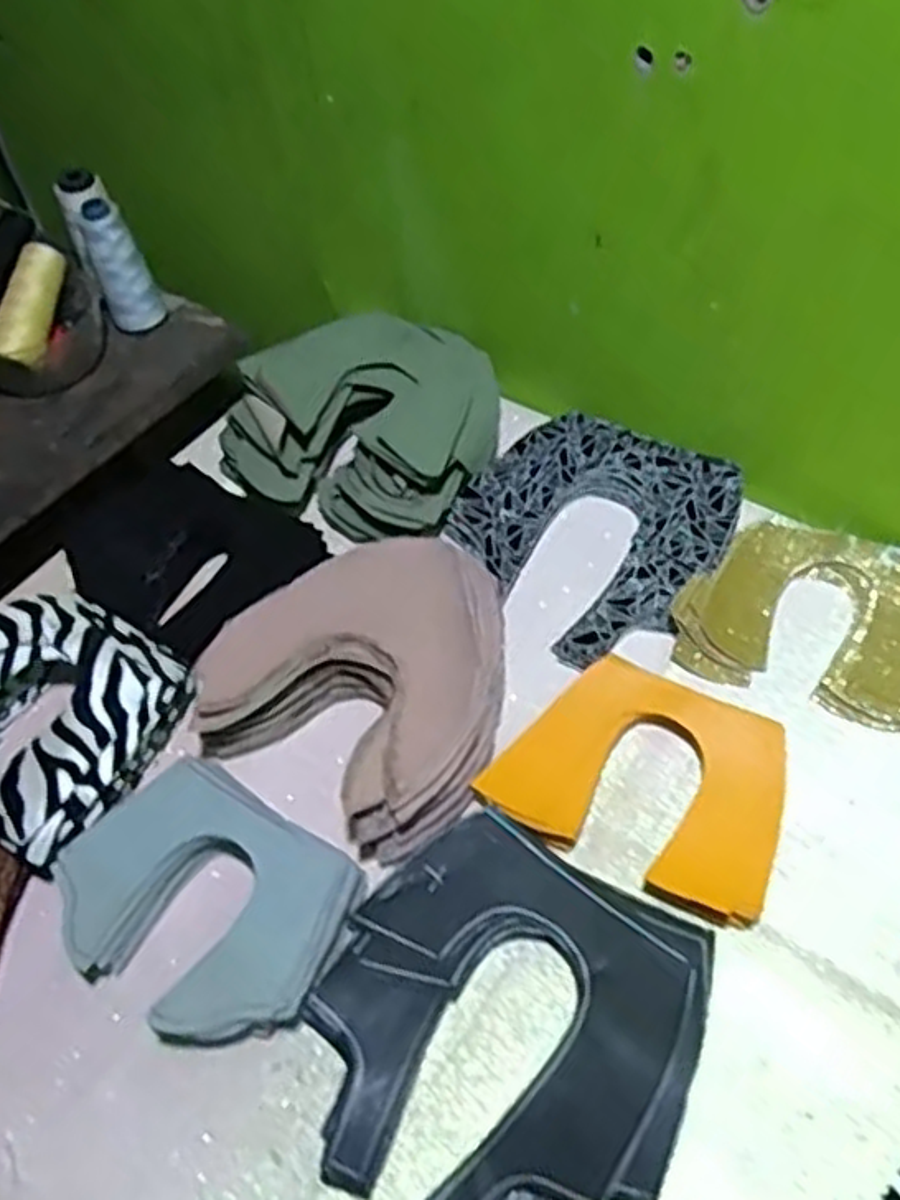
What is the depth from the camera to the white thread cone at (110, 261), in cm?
87.1
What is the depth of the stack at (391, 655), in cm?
62.1
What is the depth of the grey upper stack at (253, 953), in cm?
54.6
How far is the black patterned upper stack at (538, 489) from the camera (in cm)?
70.7
